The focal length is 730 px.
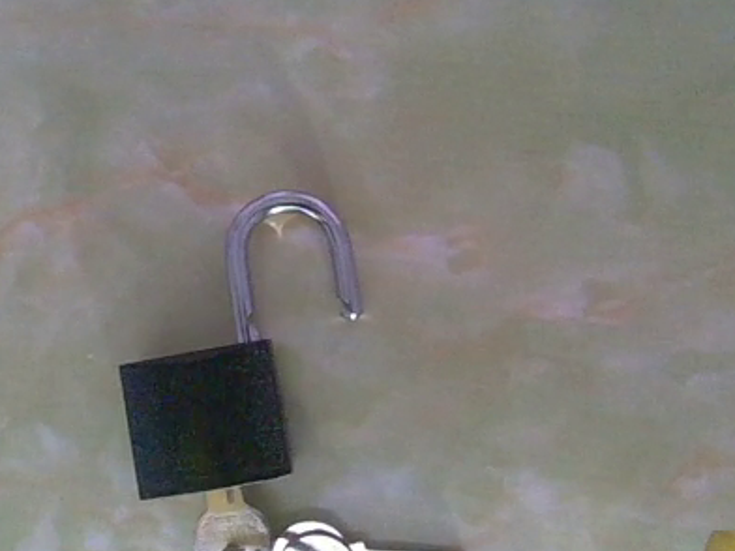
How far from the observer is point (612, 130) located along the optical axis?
15.8cm

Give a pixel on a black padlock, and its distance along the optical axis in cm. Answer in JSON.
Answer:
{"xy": [205, 420], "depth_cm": 14.4}

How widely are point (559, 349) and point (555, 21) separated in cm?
7.0

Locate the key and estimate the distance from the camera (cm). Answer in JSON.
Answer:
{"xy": [227, 531], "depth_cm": 15.0}

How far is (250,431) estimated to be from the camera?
144 millimetres

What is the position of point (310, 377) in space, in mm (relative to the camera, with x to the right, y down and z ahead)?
(-12, 22, 156)

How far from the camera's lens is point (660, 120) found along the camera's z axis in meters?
0.157

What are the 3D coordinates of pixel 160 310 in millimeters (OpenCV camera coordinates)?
(-46, 8, 158)

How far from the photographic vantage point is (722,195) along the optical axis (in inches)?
6.13

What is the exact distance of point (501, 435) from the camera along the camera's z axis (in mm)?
153

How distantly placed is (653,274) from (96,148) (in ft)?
0.406

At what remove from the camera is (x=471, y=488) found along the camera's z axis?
6.00 inches

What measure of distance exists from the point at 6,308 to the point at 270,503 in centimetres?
7.4

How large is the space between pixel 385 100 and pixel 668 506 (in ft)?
0.338

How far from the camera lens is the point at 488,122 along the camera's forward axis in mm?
159

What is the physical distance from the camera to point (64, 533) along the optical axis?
15.5 cm
